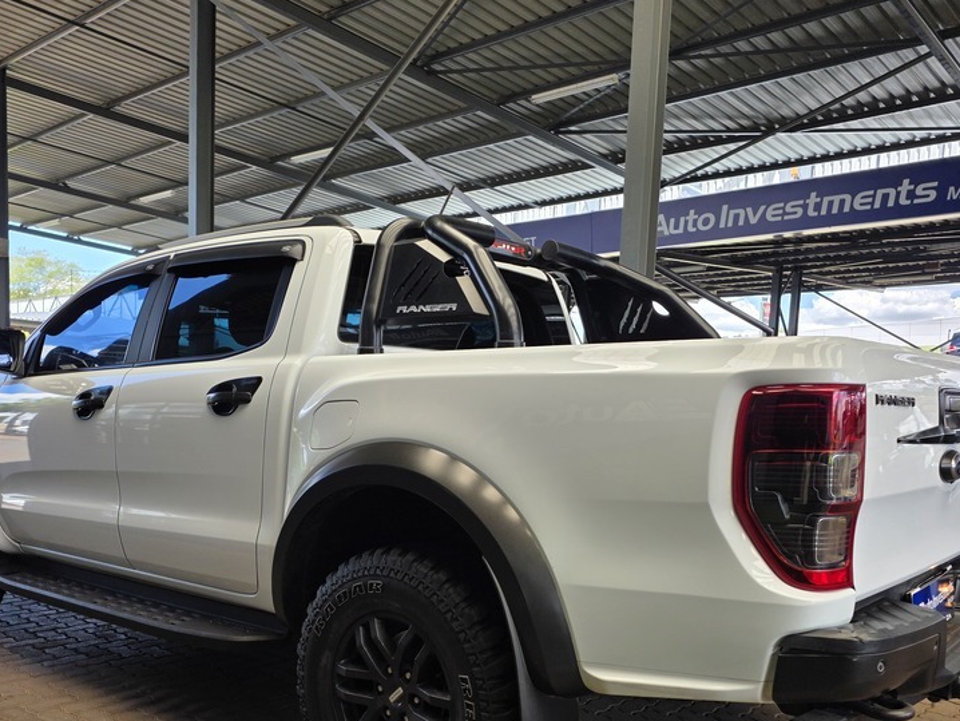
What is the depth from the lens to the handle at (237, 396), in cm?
287.4
